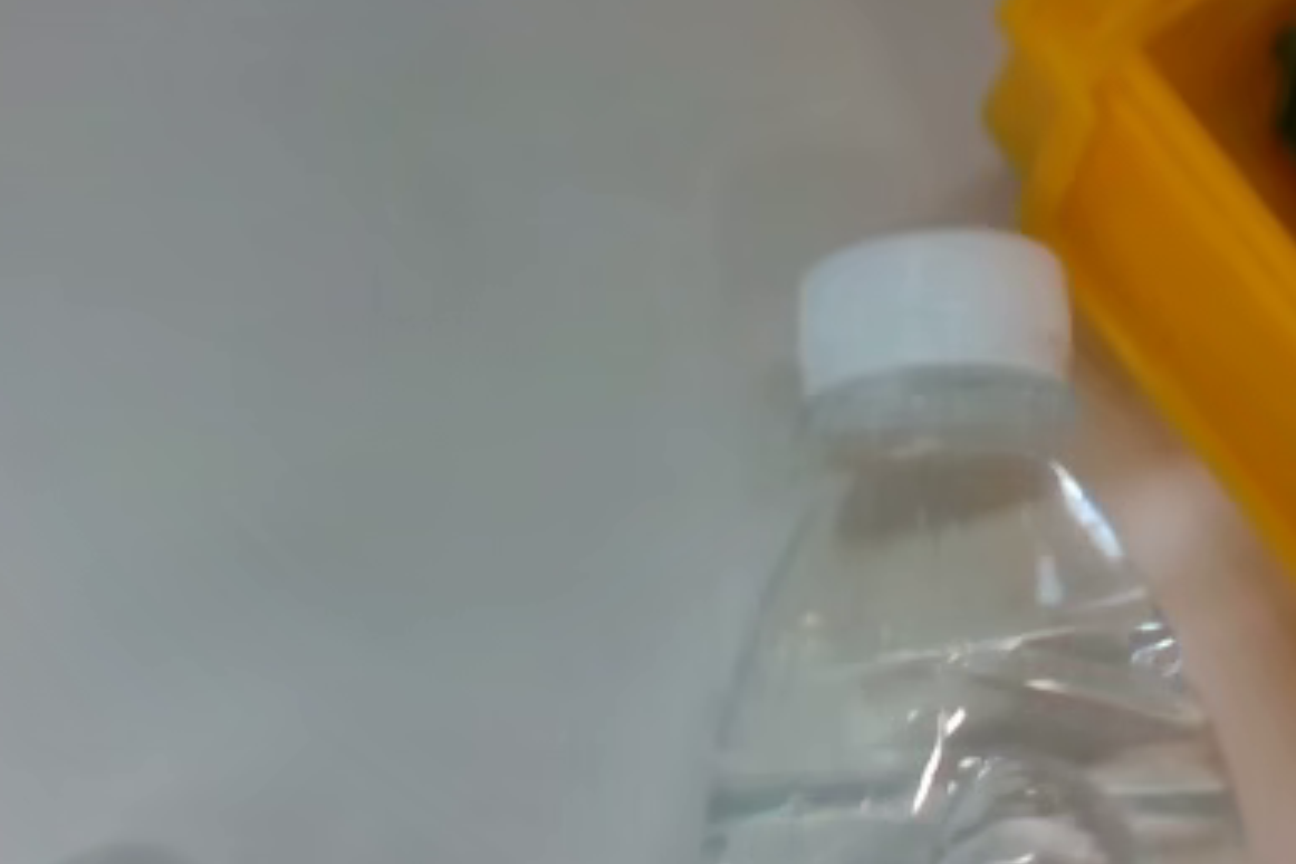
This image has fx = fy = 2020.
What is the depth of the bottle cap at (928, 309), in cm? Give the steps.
Real size ≈ 3.2 cm
Edge pixels: (802, 318), (1066, 300)
Apparent size = √((1066 − 802)² + (318 − 300)²) = 265 px
Distance = focal length × real size ÷ apparent size = 2020 × 3.2 ÷ 265 = 24.4 cm
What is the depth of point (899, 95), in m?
0.285
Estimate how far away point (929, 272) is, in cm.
24.0
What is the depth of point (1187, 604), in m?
0.267
